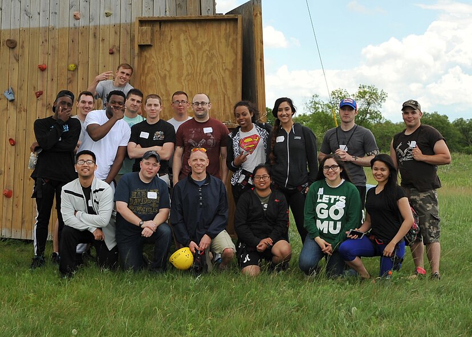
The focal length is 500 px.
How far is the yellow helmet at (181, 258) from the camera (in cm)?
485.5
